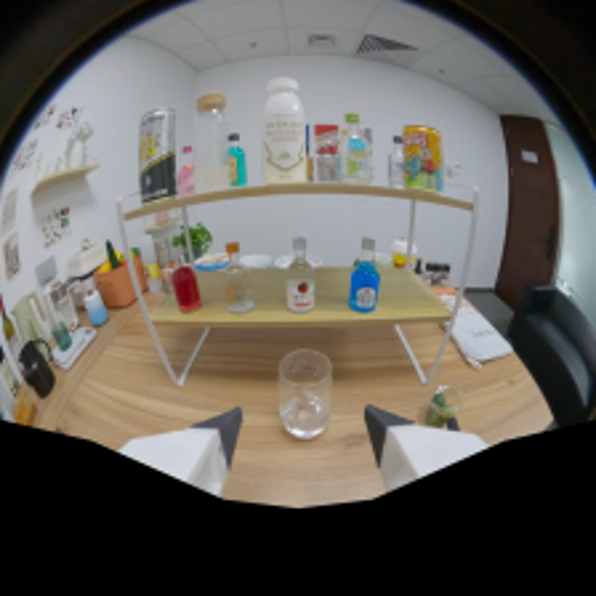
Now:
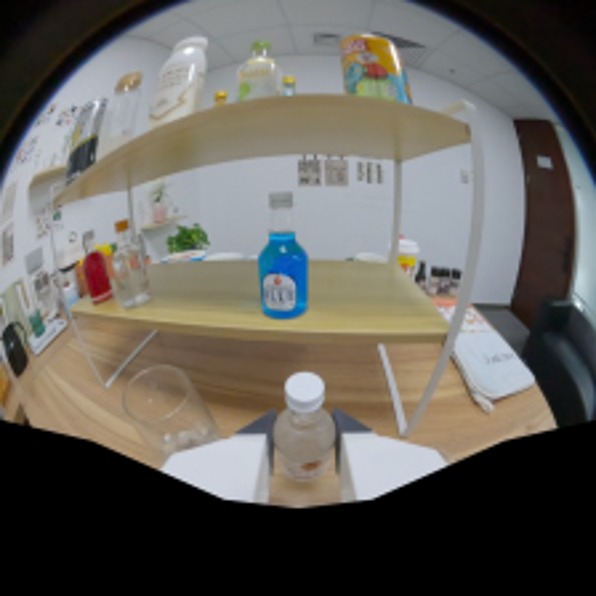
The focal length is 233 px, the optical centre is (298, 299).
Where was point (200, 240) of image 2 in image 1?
[206, 240]
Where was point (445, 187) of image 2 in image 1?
hidden
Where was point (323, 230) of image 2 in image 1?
[316, 224]
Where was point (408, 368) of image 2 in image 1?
[419, 341]
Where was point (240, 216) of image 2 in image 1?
[237, 213]
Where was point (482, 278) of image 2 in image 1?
[467, 264]
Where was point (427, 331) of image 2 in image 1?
[440, 314]
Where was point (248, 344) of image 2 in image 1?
[298, 333]
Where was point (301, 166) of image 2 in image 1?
hidden
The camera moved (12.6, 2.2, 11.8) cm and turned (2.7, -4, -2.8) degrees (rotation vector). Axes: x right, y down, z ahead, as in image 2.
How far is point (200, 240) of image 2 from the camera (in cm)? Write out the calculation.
In image 1: (206, 240)
Lens distortion: too large to triangulate
Depth ≈ 137.8 cm
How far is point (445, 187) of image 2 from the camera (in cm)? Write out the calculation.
In image 1: hidden, so can't triangulate
Depth ≈ 158.9 cm
